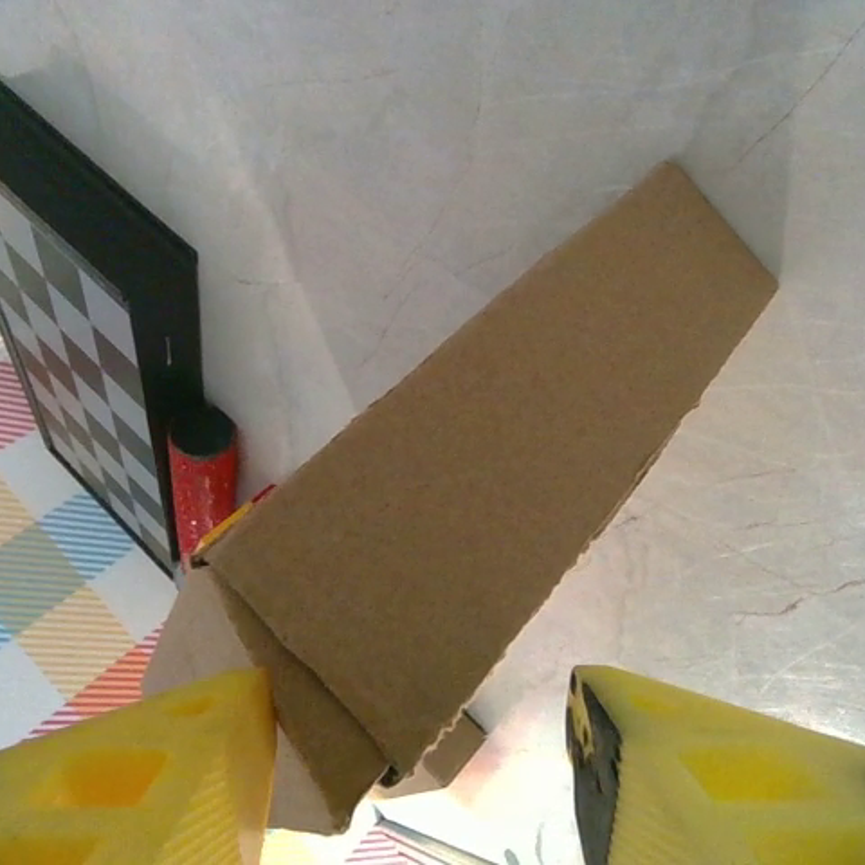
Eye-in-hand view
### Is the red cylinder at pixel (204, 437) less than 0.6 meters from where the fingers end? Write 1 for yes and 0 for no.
1

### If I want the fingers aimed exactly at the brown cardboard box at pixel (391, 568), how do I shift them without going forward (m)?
left: 0.004 meters and up: 0.010 meters

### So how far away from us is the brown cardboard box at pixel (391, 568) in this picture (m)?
0.102 meters

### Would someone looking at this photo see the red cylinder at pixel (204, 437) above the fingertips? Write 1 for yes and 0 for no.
1

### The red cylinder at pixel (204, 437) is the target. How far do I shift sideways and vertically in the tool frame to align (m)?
left: 0.125 meters and down: 0.114 meters

